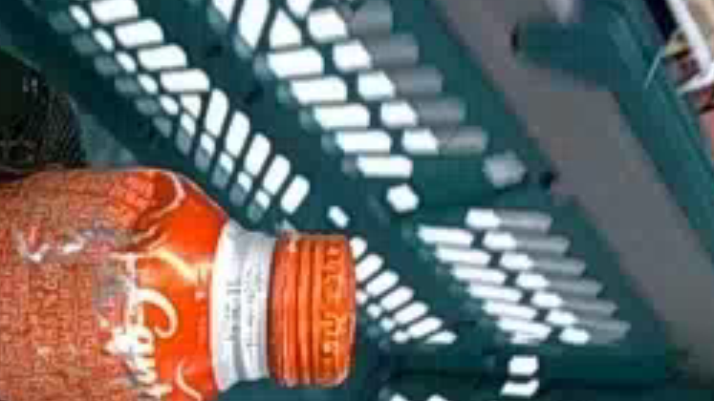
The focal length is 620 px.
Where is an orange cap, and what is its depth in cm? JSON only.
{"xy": [311, 325], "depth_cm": 14.1}
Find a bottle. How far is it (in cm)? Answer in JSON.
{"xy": [67, 296], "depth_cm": 13.4}
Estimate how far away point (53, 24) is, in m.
0.30
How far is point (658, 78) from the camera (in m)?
0.17
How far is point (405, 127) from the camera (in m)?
0.23
